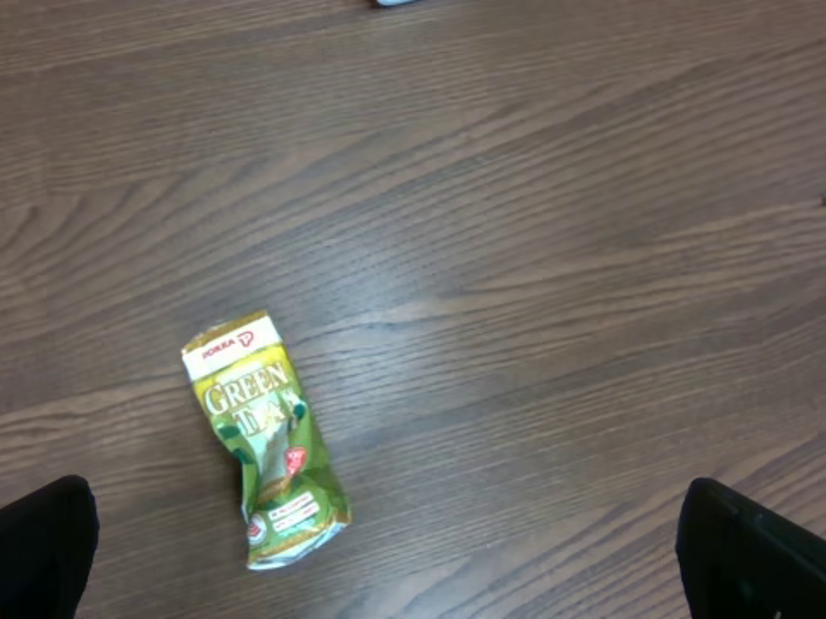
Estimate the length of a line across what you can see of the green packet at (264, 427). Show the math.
True span ≈ 12.7 cm
Endpoints: (231, 323), (304, 554)
Span in pixels = √((304 − 231)² + (554 − 323)²) = 242 px
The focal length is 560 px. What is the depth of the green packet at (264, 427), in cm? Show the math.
Depth = focal length × true span ÷ span in pixels = 560 × 12.7 ÷ 242 = 29.4 cm
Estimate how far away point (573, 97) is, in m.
0.404
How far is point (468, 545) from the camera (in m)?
0.348
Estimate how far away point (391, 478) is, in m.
0.348
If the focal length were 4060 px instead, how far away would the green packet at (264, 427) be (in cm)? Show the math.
Depth = focal length × true span ÷ span in pixels = 4060 × 12.7 ÷ 242 = 213.1 cm
